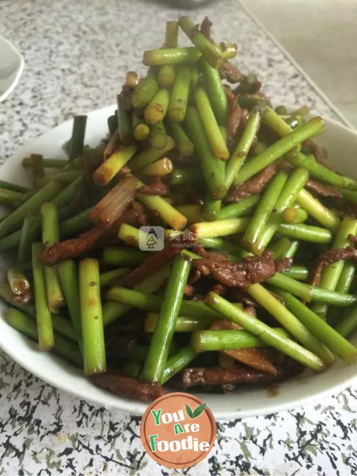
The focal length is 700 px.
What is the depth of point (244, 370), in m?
0.323
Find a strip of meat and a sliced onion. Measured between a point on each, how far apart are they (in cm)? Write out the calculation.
Strip of meat: at (232, 375), depth ≈ 32.1 cm
Sliced onion: at (114, 203), depth ≈ 33.4 cm
Gap across the image ≈ 9.7 cm
Depth gap = 33.4 − 32.1 = 1.3 cm
Distance = √(gap across the image² + depth gap²) = √(9.7² + 1.3²) = 9.8 cm
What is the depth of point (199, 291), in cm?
33.9
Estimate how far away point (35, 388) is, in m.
0.351
